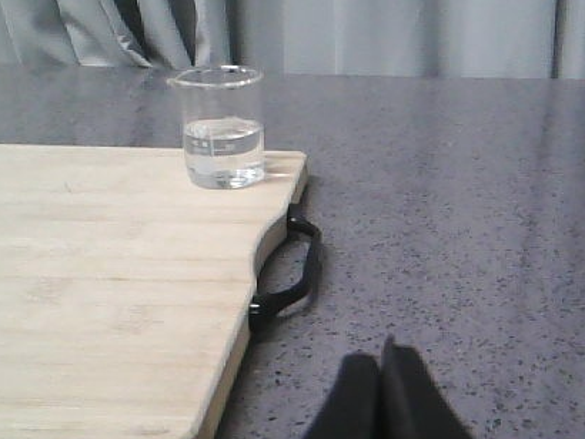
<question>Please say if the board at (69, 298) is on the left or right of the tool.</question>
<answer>Hmm, left.</answer>
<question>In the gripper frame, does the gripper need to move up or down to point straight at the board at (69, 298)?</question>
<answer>Shift down.</answer>
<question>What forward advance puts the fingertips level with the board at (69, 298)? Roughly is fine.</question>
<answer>0.15 m forward.</answer>
